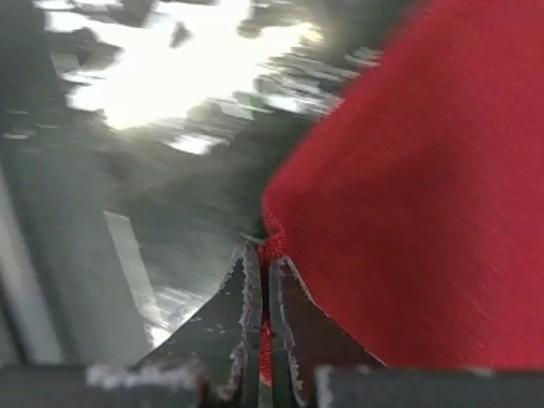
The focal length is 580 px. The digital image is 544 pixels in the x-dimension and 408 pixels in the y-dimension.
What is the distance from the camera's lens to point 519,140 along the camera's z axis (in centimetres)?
14.4

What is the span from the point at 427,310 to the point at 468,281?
1.3 centimetres

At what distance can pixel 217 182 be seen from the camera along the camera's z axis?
0.158 metres

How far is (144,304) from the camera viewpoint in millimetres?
164

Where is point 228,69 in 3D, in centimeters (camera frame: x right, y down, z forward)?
(-1.2, -3.6, 15.5)

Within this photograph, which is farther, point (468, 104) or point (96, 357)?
point (96, 357)

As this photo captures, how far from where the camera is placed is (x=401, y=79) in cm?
14.8

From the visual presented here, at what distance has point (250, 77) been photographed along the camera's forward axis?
0.507ft

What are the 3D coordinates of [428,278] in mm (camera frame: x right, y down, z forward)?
(41, 19, 151)

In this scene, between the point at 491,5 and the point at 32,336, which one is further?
the point at 32,336

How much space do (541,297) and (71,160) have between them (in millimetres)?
133

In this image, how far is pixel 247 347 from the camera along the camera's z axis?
0.087 m

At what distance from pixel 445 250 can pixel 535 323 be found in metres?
0.030

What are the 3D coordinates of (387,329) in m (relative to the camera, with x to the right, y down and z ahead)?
(0.031, 0.033, 0.154)

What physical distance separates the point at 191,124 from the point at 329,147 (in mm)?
38

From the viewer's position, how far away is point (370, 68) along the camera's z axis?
151mm

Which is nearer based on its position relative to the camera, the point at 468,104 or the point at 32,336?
the point at 468,104

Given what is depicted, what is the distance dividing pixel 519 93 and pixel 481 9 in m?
0.023

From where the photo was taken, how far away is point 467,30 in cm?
14.5

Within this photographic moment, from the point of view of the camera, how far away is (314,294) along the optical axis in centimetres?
15.4

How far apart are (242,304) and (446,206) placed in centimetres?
6.8
